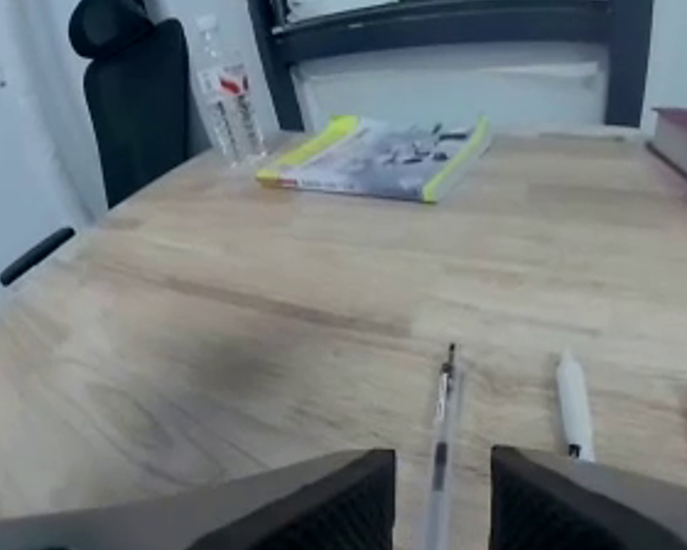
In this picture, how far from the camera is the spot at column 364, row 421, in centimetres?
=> About 19.0 centimeters.
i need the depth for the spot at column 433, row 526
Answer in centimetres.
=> The camera is 13.7 centimeters from the spot at column 433, row 526.
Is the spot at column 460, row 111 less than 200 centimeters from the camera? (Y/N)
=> Y
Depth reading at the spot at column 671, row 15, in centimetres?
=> Maybe 45.4 centimeters.
